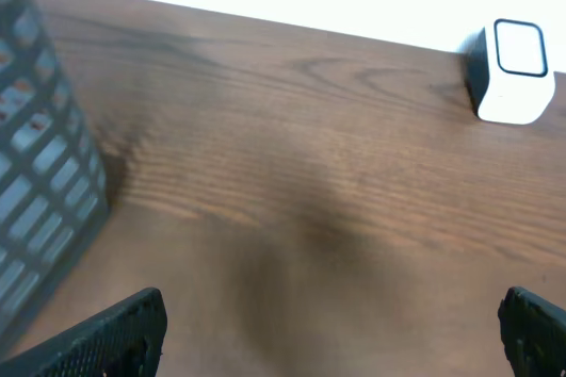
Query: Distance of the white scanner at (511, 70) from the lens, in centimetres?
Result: It's 41.7 centimetres away.
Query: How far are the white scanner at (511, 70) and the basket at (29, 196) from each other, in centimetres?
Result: Approximately 47.6 centimetres.
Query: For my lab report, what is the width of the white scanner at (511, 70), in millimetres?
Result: Somewhere near 114 millimetres.
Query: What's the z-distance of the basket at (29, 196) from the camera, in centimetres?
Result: Maybe 20.9 centimetres.
